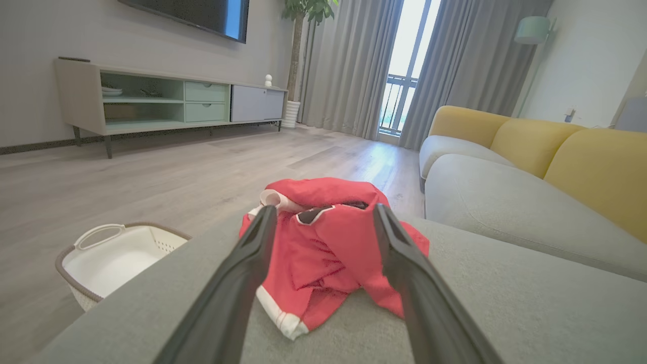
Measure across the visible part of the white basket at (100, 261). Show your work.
True span: about 24.8 cm
Edges: (68, 284), (155, 224)
Apparent span = sqrt((155 - 68)^2 + (284 - 224)^2) = 106 px
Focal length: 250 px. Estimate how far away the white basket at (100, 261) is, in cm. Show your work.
Depth = focal length * true span / apparent span = 250 * 24.8 / 106 = 58.5 cm
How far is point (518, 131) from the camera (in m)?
1.903
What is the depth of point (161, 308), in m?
0.227
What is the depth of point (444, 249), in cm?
37.1
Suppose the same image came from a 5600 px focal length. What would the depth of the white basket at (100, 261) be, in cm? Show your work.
Depth = focal length * true span / apparent span = 5600 * 24.8 / 106 = 1310.2 cm
